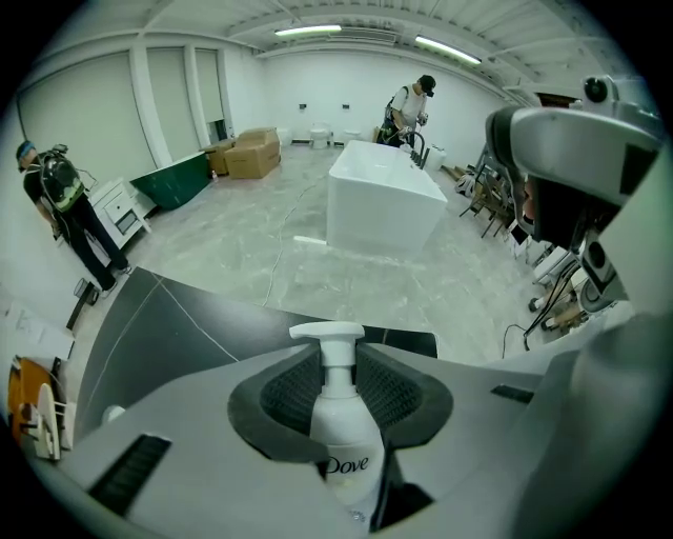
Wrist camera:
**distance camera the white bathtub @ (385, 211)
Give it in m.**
I'd estimate 1.027 meters.

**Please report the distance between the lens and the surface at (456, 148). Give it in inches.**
Its depth is about 135.6 inches.

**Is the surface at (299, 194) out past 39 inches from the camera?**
Yes.

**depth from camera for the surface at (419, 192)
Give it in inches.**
Maybe 35.0 inches.

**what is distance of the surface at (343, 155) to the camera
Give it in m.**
The depth is 1.283 meters.

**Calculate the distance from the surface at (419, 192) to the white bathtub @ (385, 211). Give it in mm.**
Looks like 253 millimeters.

